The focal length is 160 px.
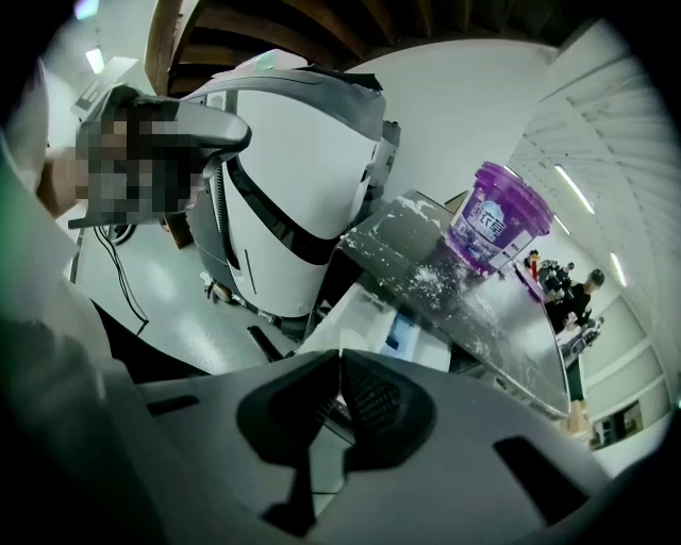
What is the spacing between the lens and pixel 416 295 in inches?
6.08

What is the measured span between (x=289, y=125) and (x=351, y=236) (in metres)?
0.27

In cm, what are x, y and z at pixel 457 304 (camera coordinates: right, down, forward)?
(13.9, 4.2, 16.3)

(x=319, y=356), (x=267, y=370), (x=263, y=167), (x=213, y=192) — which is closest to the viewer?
(x=267, y=370)

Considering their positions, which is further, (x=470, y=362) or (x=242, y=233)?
(x=242, y=233)

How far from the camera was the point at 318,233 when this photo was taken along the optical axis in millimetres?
424

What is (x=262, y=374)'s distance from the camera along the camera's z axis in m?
0.07

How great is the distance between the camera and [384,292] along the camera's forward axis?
17.6 cm

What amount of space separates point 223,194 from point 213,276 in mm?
519

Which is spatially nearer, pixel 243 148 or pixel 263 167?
pixel 243 148

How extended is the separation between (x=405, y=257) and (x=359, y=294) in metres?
0.08

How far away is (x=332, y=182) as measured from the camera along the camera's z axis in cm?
34.1

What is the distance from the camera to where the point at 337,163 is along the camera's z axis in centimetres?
31.1

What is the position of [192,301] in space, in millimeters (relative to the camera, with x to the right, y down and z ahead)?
(-900, 197, 762)

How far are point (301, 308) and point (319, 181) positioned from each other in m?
0.48

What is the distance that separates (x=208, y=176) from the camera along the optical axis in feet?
0.36

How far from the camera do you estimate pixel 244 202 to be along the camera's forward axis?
35.3 cm

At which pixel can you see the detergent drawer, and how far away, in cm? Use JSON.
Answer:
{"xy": [387, 320], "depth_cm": 19.1}
